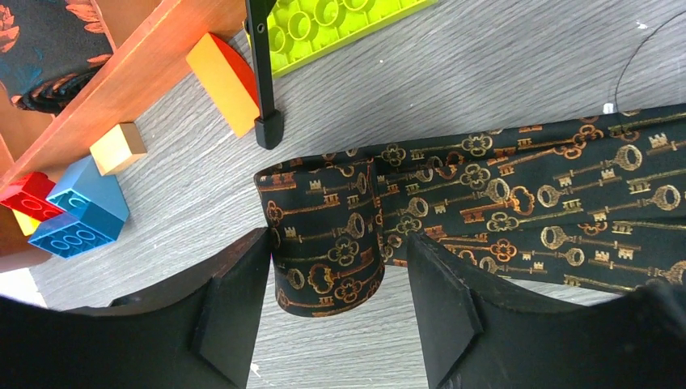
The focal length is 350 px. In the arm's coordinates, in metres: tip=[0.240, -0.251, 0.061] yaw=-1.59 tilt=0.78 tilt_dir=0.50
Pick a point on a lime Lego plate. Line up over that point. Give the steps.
Lime Lego plate: at (313, 26)
Spot straight below the gripper: (335, 238)
Error right in the picture ≈ -0.028 m
Error up in the picture ≈ 0.094 m
Picture right, in the arm's axes = (cos(yaw), sin(yaw)) = (cos(-1.59), sin(-1.59)) = (-0.019, -1.000)
Picture up, in the arm's axes = (-sin(yaw), cos(yaw)) = (1.000, -0.019)
Move = error right × picture right + error up × picture up = -0.028 × (-0.019, -1.000) + 0.094 × (1.000, -0.019) = (0.095, 0.026) m
New position = tip + move = (0.240, -0.251) + (0.095, 0.026) = (0.335, -0.225) m
Distance to move = √(0.095² + 0.026²) = 0.098 m
Lined up before moving (within 0.02 m)? 0.098 ≥ 0.02, so no
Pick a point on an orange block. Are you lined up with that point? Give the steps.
Orange block: at (222, 70)
Spot straight below the gripper: (335, 238)
Error right in the picture ≈ -0.083 m
Error up in the picture ≈ 0.075 m
Picture right, in the arm's axes = (cos(yaw), sin(yaw)) = (cos(-1.59), sin(-1.59)) = (-0.019, -1.000)
Picture up, in the arm's axes = (-sin(yaw), cos(yaw)) = (1.000, -0.019)
Move = error right × picture right + error up × picture up = -0.083 × (-0.019, -1.000) + 0.075 × (1.000, -0.019) = (0.077, 0.082) m
New position = tip + move = (0.240, -0.251) + (0.077, 0.082) = (0.317, -0.169) m
Distance to move = √(0.077² + 0.082²) = 0.112 m
Lined up (within 0.02 m)? 0.112 ≥ 0.02, so no
